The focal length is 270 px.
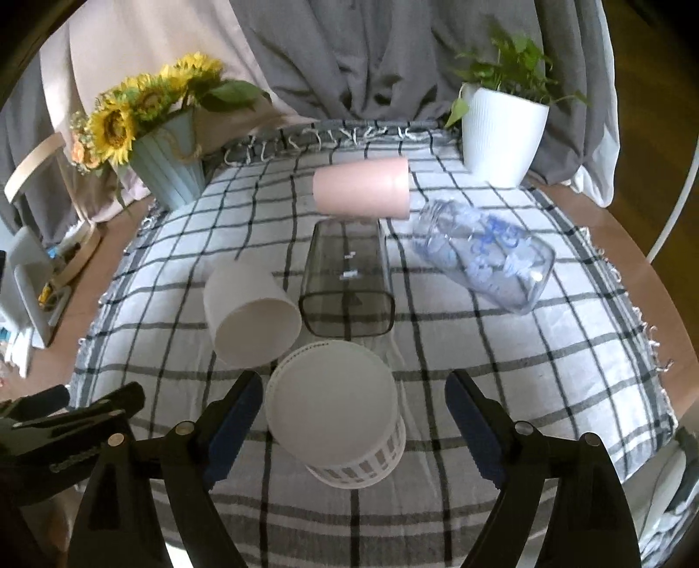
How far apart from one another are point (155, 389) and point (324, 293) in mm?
189

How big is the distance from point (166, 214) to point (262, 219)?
232 millimetres

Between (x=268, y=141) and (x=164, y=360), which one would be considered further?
(x=268, y=141)

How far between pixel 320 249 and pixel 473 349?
146 millimetres

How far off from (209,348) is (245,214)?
8.20 inches

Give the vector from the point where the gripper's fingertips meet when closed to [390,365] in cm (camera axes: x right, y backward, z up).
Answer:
(2.7, -7.0, -1.3)

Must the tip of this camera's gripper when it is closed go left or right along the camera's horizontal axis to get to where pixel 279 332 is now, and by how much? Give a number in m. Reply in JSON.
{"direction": "left", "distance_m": 0.056}

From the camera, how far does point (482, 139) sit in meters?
0.315

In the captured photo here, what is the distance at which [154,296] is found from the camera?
10.36 inches

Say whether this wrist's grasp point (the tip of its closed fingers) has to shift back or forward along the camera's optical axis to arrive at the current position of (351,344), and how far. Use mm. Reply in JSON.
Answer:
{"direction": "back", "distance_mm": 19}

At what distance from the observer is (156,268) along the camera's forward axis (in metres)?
0.293

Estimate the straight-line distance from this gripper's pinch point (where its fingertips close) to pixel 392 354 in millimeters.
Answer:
82

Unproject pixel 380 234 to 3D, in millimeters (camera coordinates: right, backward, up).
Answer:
(22, -217, 55)

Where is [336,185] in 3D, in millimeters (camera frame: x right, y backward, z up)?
(-19, -277, 126)

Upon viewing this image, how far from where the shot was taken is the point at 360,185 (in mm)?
270

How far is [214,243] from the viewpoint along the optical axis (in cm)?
31.1

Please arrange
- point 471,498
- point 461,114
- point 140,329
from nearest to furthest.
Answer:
point 471,498
point 140,329
point 461,114

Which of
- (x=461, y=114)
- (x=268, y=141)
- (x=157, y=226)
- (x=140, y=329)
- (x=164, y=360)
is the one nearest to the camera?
(x=164, y=360)

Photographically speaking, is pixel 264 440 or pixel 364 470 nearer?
pixel 364 470

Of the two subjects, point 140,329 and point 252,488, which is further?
point 140,329

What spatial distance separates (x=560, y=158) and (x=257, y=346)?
0.560m

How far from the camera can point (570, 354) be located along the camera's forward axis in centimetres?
18.4

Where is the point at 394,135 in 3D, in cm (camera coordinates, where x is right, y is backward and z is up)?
(8.2, -45.9, 32.8)

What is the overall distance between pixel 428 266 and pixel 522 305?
4.03 inches

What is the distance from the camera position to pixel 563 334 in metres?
0.196

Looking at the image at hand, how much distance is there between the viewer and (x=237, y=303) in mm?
161

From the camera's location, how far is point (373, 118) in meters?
0.446
